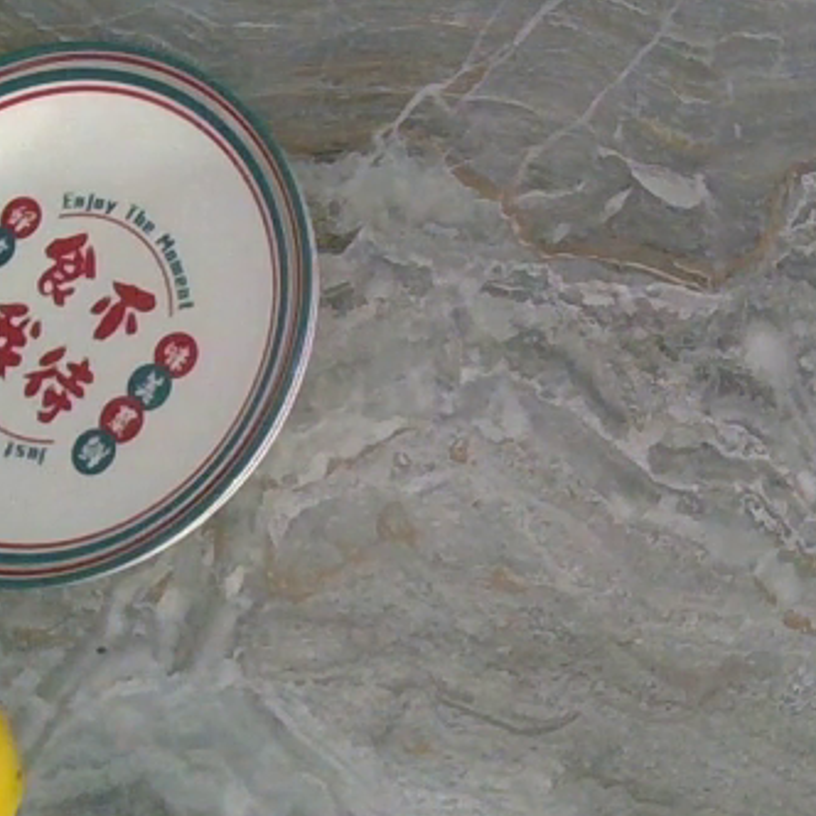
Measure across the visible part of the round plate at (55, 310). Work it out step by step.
Real span ≈ 19.7 cm
Edges: (52, 50), (52, 583)
Span in pixels = 583 − 50 = 533 px
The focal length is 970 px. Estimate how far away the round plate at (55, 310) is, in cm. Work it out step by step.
Depth = focal length × real span / span in pixels = 970 × 19.7 / 533 = 35.9 cm
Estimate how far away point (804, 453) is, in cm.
32.4
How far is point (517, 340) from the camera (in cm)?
34.5
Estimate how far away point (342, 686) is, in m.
0.330
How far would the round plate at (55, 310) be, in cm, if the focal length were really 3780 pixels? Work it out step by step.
Depth = focal length × real span / span in pixels = 3780 × 19.7 / 533 = 139.7 cm
